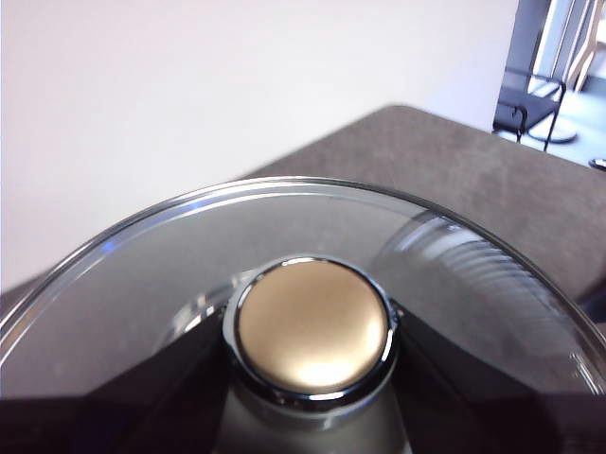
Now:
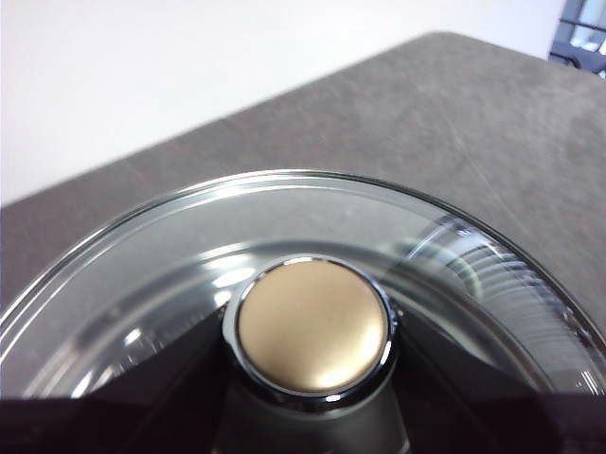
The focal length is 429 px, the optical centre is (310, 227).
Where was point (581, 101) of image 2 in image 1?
[491, 161]
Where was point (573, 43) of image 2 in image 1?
[528, 90]
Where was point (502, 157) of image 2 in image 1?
hidden
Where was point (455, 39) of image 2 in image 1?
[406, 110]
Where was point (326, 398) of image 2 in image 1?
moved
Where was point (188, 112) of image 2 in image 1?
[207, 179]
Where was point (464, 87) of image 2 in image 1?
[407, 152]
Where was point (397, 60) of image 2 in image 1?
[360, 130]
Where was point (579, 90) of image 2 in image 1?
[492, 151]
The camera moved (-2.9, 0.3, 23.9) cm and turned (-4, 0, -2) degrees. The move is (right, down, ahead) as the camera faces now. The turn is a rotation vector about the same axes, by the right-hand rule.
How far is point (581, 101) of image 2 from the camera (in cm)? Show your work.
Same point in image 1: (491, 161)
Lens distortion: small
Corrected for the turn = (491, 161) rotated by (4, 0, 2) degrees = (496, 136)
Shift in x = 496 - 581 = -85 px
Pixels from centre = 496 - 310 = 186 px
Depth = (focal length * move right - pixels from centre * move ahead) / shift = (429 * (-2.9) - 186 * 23.9) / (-85) = (-1244.1 - 4445.4) / (-85) = -5689.5 / (-85) = 66.9 cm
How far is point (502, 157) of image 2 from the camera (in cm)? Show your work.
Same point in image 1: hidden, so can't triangulate
Depth ≈ 56.0 cm
